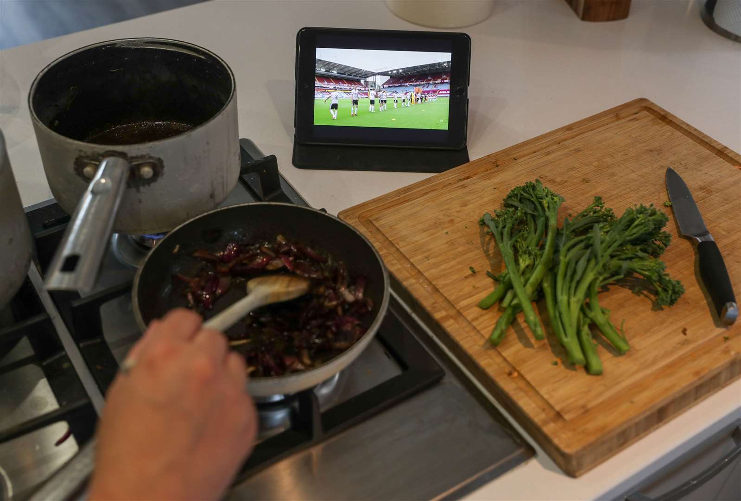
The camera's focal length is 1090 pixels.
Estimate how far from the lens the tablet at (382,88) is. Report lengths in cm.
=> Its depth is about 129.3 centimetres.
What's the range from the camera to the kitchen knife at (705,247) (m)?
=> 1.148 metres or so.
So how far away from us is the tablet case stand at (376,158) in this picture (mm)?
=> Depth: 1308 millimetres.
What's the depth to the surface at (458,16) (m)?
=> It's 1.550 metres away.
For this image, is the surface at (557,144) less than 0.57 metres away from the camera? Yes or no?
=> No
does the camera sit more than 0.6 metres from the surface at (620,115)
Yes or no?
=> Yes
